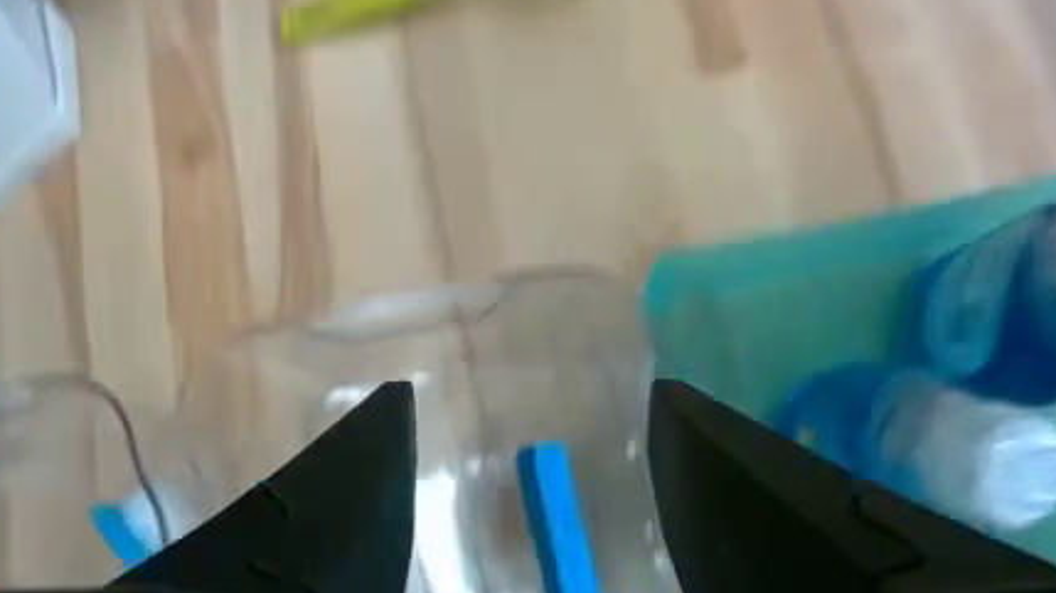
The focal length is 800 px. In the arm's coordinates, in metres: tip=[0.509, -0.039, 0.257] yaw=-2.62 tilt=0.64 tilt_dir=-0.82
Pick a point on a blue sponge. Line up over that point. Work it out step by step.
Blue sponge: pixel (557, 527)
Spot straight below the gripper: (594, 481)
Gap right in the image ≈ -0.009 m
Gap up in the image ≈ -0.018 m
Image right, in the arm's axes = (cos(yaw), sin(yaw)) = (cos(-2.62), sin(-2.62)) = (-0.867, -0.498)
Image up, in the arm's axes = (-sin(yaw), cos(yaw)) = (0.498, -0.867)
Move = gap right · image right + gap up · image up = -0.009 · (-0.867, -0.498) + (-0.018) · (0.498, -0.867) = (-0.001, 0.020) m
Goal = tip + move = (0.509, -0.039) + (-0.001, 0.020) = (0.508, -0.019) m
Distance to move = √((-0.001)² + 0.020²) = 0.02002 m
Lined up to begin with (within 0.02 m)? 0.02002 ≥ 0.02, so no
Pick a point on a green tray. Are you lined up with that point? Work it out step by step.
Green tray: pixel (776, 306)
Spot straight below the gripper: (594, 481)
Gap right in the image ≈ 0.086 m
Gap up in the image ≈ 0.077 m
Image right, in the arm's axes = (cos(yaw), sin(yaw)) = (cos(-2.62), sin(-2.62)) = (-0.867, -0.498)
Image up, in the arm's axes = (-sin(yaw), cos(yaw)) = (0.498, -0.867)
Move = gap right · image right + gap up · image up = 0.086 · (-0.867, -0.498) + 0.077 · (0.498, -0.867) = (-0.036, -0.110) m
Goal = tip + move = (0.509, -0.039) + (-0.036, -0.110) = (0.473, -0.149) m
Distance to move = √((-0.036)² + (-0.110)²) = 0.116 m
Lined up (within 0.02 m)? 0.116 ≥ 0.02, so no
